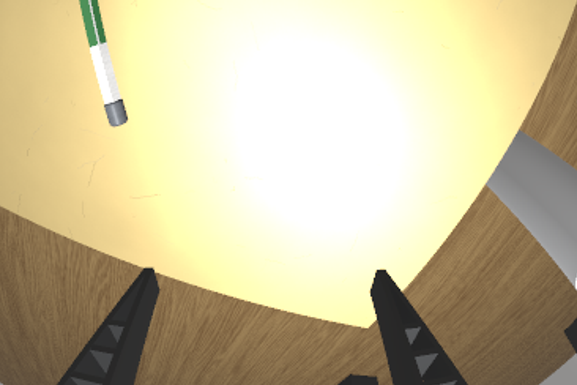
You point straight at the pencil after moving 7.7 cm to the left and 10.3 cm up.
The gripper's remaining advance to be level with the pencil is 4.9 cm.
